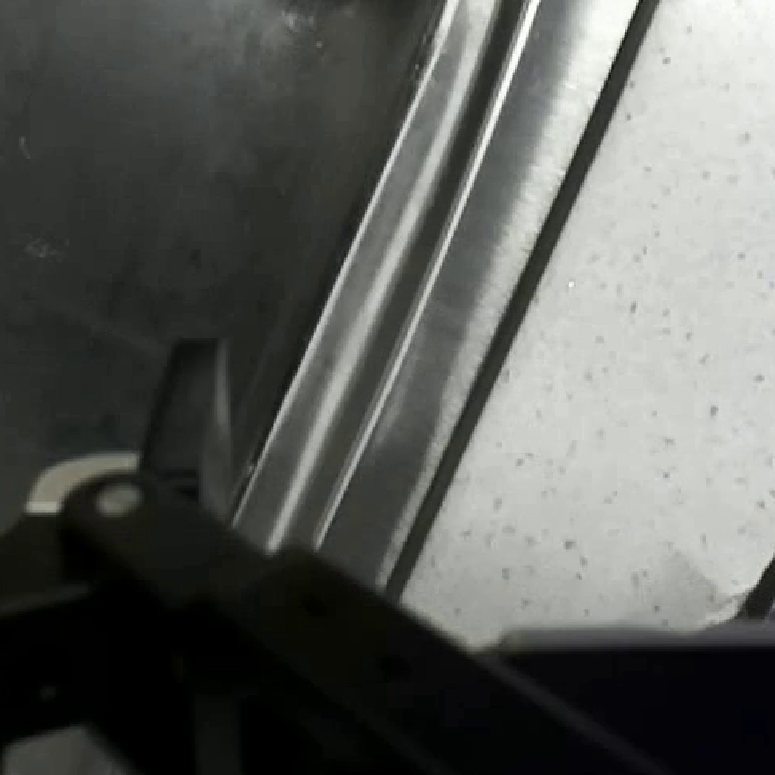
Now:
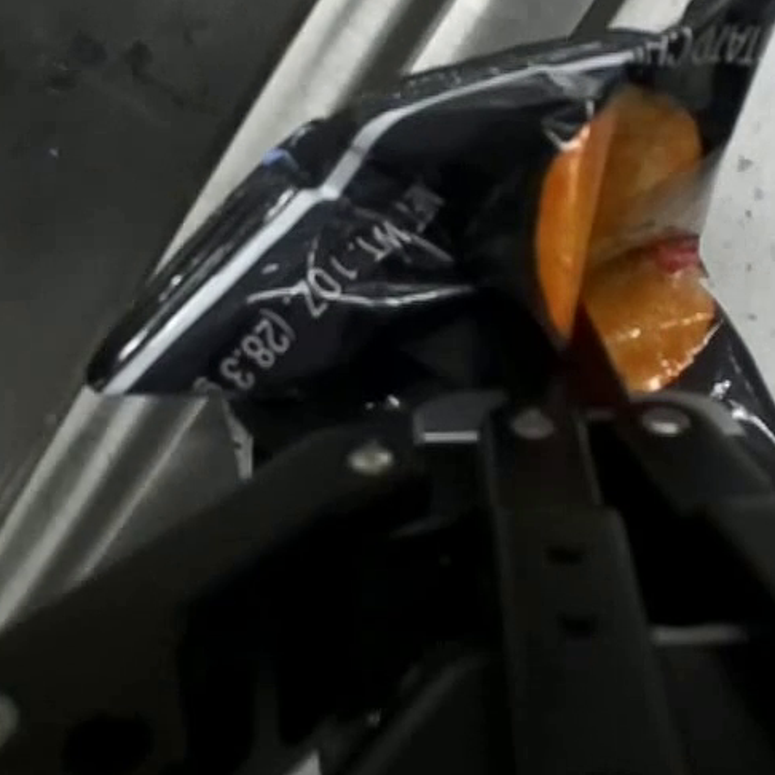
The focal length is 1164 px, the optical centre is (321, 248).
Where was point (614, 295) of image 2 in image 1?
hidden
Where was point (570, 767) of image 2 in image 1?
on the gripper
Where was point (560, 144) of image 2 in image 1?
hidden
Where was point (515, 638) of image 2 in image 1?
on the gripper
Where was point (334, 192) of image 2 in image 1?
hidden
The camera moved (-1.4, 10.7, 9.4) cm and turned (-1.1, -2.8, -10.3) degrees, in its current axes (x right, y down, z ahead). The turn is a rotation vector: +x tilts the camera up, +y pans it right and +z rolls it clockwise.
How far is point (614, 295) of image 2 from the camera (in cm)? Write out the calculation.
Match in image 1: hidden, so can't triangulate
Depth by eye ~ 16.0 cm
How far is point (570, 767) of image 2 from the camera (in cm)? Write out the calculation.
Match in image 1: it moves with the camera, so can't triangulate
Depth by eye ~ 7.2 cm
